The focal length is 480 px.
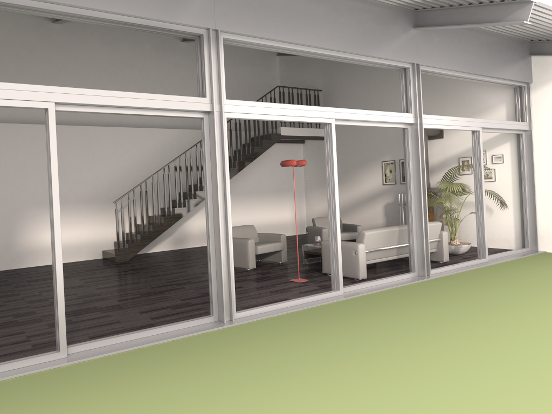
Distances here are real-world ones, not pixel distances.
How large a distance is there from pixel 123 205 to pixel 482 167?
7734 millimetres

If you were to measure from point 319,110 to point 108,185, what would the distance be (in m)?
6.81

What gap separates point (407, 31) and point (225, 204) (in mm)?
3777

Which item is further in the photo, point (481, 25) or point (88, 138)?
point (88, 138)

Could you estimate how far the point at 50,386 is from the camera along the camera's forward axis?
139 inches

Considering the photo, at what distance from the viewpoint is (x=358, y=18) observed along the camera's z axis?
243 inches

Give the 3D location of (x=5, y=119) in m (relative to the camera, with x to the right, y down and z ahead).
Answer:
(-6.05, -1.54, 10.69)

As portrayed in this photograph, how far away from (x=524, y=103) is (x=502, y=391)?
22.9ft

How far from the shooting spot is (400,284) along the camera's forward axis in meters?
6.37

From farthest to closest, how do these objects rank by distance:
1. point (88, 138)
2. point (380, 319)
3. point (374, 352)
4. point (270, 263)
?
point (88, 138)
point (270, 263)
point (380, 319)
point (374, 352)

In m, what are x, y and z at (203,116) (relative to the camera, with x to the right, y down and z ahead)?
(-0.76, -0.75, 5.01)

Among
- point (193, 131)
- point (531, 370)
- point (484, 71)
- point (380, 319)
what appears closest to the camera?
point (531, 370)

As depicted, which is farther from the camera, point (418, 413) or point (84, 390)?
point (84, 390)

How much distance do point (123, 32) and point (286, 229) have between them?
6.87 metres

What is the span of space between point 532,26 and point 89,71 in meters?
9.61

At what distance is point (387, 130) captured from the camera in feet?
37.9

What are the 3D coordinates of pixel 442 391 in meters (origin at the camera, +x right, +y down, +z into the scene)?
(1.09, 1.33, 3.13)

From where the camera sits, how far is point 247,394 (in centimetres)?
323

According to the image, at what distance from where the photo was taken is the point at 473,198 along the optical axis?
9.76 m

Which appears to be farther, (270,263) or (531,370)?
(270,263)

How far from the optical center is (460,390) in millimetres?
3131

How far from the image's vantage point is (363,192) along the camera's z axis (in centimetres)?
1227

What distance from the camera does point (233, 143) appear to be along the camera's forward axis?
42.3ft
